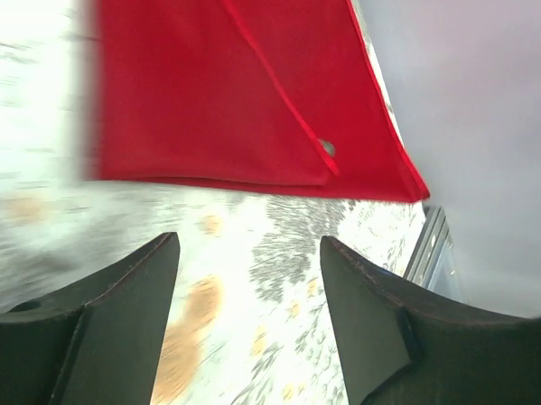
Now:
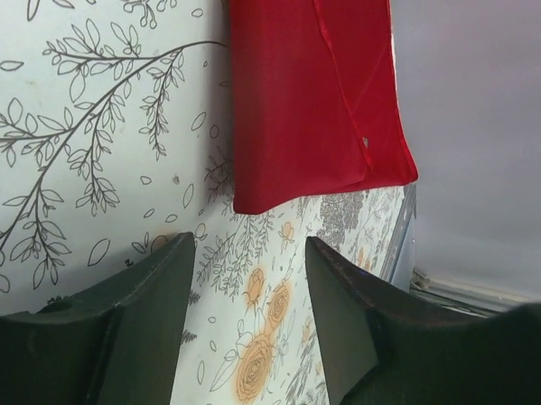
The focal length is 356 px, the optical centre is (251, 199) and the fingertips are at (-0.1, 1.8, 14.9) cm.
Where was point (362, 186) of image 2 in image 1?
[329, 192]
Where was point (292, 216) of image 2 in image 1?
[219, 211]
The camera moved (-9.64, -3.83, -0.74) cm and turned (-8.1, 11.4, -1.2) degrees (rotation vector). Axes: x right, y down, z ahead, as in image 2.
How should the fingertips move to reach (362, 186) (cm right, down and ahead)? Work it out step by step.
Same point in image 1: (329, 192)
Lens distortion: small
Corrected for the turn = (329, 192) rotated by (8.1, -11.4, 1.2) degrees = (258, 143)
Disparity in x = 258 - 362 = -104 px
Pixels from centre = 258 - 251 = 7 px
Depth = (focal length * move right - pixels from centre * move ahead) / disparity = (356 * (-9.64) - 7 * (-0.74)) / (-104) = (-3431.84 - (-5.18)) / (-104) = -3426.66 / (-104) = 32.9 cm
Right of the camera = (x - centre x) * depth / focal length = (362 - 251) * 32.9 / 356 = 10.3 cm
Down from the camera = (y - centre y) * depth / focal length = (186 - 199) * 32.9 / 356 = -1.2 cm
Offset = (right, down, depth) - fingertips = (10.3, -1.2, 32.9) - (-0.1, 1.8, 14.9) = (10.4, -3.0, 18.0) cm
Would the fingertips close on that exact spot? no
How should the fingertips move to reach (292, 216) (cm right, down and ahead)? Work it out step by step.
Same point in image 1: (219, 211)
Lens distortion: small
Corrected for the turn = (219, 211) rotated by (8.1, -11.4, 1.2) degrees = (145, 158)
Disparity in x = 145 - 292 = -147 px
Pixels from centre = 145 - 251 = -106 px
Depth = (focal length * move right - pixels from centre * move ahead) / disparity = (356 * (-9.64) - (-106) * (-0.74)) / (-147) = (-3431.84 - 78.44) / (-147) = -3510.28 / (-147) = 23.9 cm
Right of the camera = (x - centre x) * depth / focal length = (292 - 251) * 23.9 / 356 = 2.8 cm
Down from the camera = (y - centre y) * depth / focal length = (216 - 199) * 23.9 / 356 = 1.1 cm
Offset = (right, down, depth) - fingertips = (2.8, 1.1, 23.9) - (-0.1, 1.8, 14.9) = (2.9, -0.7, 9.0) cm
Would the fingertips close on that exact spot? no
